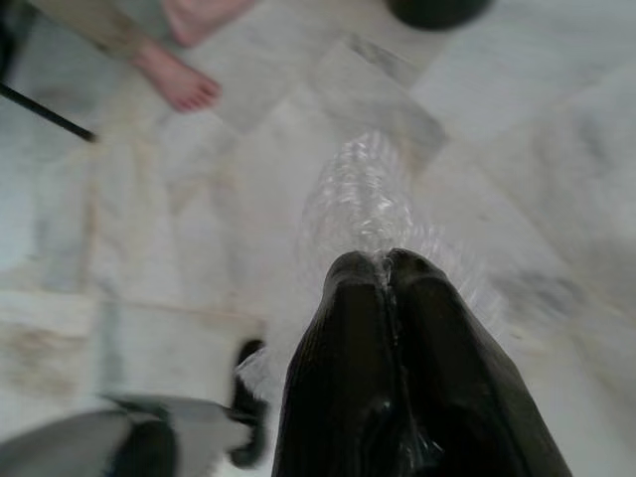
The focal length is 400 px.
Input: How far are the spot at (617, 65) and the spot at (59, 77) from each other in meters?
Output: 1.277 m.
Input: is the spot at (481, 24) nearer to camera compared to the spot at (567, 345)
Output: No.
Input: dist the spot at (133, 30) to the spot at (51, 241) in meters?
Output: 0.486 m.
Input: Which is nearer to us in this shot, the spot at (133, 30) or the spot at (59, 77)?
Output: The spot at (133, 30).
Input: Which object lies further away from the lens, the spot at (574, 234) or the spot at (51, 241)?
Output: The spot at (51, 241).
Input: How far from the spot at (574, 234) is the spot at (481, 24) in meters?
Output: 0.493 m.
